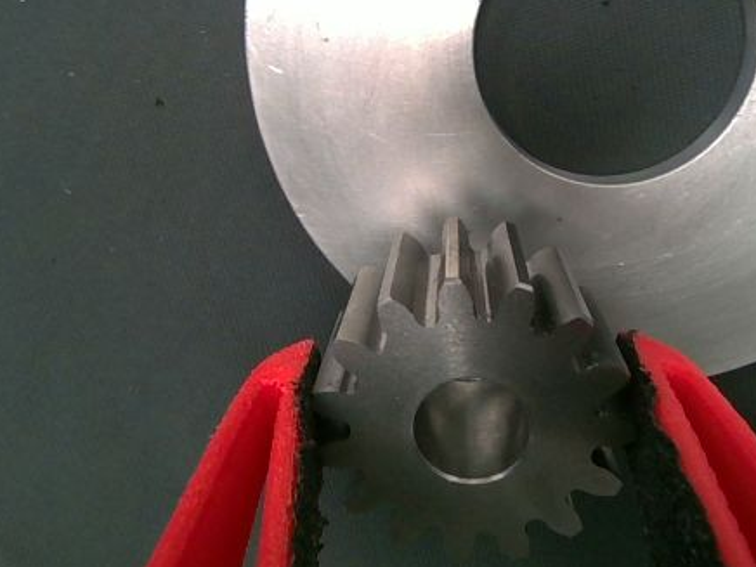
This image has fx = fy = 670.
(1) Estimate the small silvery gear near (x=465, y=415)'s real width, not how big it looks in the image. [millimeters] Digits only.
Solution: 39
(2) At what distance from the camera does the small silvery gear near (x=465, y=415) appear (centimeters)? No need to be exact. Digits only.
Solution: 9
